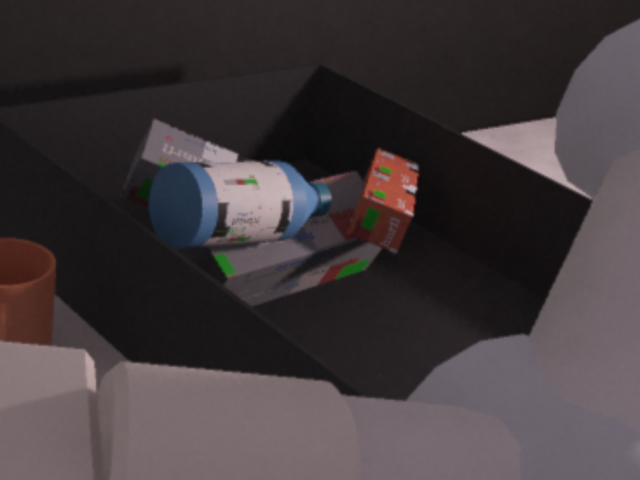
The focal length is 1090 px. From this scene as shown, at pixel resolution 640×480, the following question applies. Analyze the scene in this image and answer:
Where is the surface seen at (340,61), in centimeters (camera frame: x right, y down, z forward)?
(2.9, -24.4, 148.9)

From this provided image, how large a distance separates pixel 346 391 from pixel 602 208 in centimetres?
35.7

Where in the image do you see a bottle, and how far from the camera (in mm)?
(232, 203), 843 mm

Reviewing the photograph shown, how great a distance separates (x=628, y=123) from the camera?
36.0cm

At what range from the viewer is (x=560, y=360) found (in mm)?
316

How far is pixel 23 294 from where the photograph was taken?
2.599 ft

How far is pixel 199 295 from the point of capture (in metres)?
0.78

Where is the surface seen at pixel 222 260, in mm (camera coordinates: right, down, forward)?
(-80, 17, 900)

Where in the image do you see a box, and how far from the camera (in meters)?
(386,201), 0.941 meters

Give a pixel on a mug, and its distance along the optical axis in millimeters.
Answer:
(2, 304), 783 millimeters

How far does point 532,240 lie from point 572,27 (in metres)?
0.82

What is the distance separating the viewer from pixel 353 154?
1.22m

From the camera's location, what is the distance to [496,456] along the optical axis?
290 mm

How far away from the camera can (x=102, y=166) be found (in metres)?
1.09

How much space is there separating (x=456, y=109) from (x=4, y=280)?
0.96 meters

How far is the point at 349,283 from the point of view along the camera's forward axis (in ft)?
3.39
